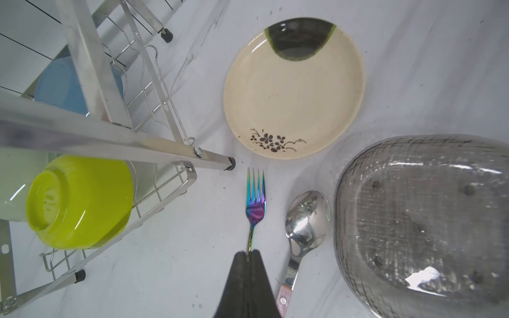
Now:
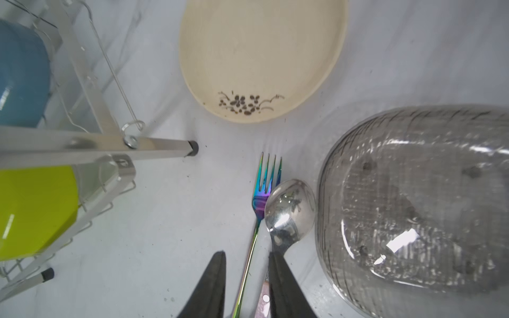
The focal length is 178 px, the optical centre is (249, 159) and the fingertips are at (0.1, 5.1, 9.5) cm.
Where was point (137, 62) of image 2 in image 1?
[188, 91]
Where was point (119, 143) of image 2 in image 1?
[190, 152]
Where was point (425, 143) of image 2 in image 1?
[423, 165]
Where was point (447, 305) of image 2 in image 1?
[460, 313]
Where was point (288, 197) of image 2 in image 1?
[308, 203]
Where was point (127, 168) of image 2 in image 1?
[192, 173]
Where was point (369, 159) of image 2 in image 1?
[377, 179]
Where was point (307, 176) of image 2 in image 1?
[323, 192]
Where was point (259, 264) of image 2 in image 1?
[277, 270]
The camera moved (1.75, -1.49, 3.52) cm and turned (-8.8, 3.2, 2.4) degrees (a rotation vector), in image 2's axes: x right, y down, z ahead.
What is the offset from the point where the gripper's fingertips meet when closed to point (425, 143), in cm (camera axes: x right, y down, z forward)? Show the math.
Match in image 1: (423, 165)
Lens distortion: small
Without the rotation = (423, 165) rotated by (8.8, -3.2, -2.4) degrees = (406, 131)
Parallax in x = 406 - 425 = -19 px
Pixels from centre = 406 - 249 = 157 px
Depth = (focal length * move right - pixels from centre * move ahead) / parallax = (178 * 1.75 - 157 * 3.52) / (-19) = (311.5 - 552.64) / (-19) = -241.14 / (-19) = 12.7 cm
Right of the camera = (x - centre x) * depth / focal length = (425 - 249) * 12.7 / 178 = 12.6 cm
Down from the camera = (y - centre y) * depth / focal length = (143 - 159) * 12.7 / 178 = -1.1 cm
From the fingertips = (right, down, depth) - fingertips = (12.6, -1.1, 12.7) - (0.1, 5.1, 9.5) = (12.5, -6.2, 3.2) cm
Would the fingertips close on that exact spot? no
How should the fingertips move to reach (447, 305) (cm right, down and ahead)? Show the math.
Match in image 1: (460, 313)
Lens distortion: small
Without the rotation = (460, 313) rotated by (8.8, -3.2, -2.4) degrees = (423, 257)
Parallax in y = 257 - 305 = -48 px
Pixels from centre = 257 - 159 = 98 px
Depth = (focal length * move down - pixels from centre * move ahead) / parallax = (178 * (-1.49) - 98 * 3.52) / (-48) = (-265.22 - 344.96) / (-48) = -610.18 / (-48) = 12.7 cm
Right of the camera: about 14.1 cm
Down from the camera: about 9.7 cm
From the fingertips = (right, down, depth) - fingertips = (14.1, 9.7, 12.7) - (0.1, 5.1, 9.5) = (14.0, 4.6, 3.2) cm
Would the fingertips close on that exact spot? no
